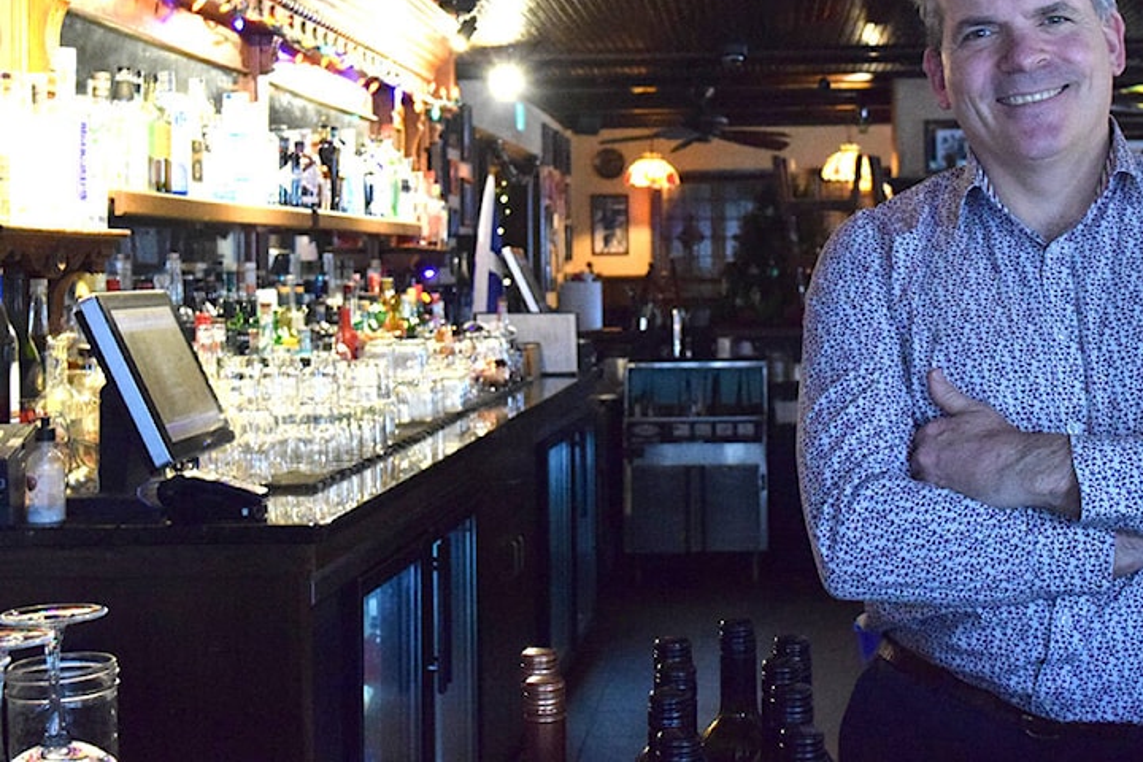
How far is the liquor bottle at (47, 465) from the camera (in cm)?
274.8
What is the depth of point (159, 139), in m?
4.12
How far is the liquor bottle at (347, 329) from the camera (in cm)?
521.5
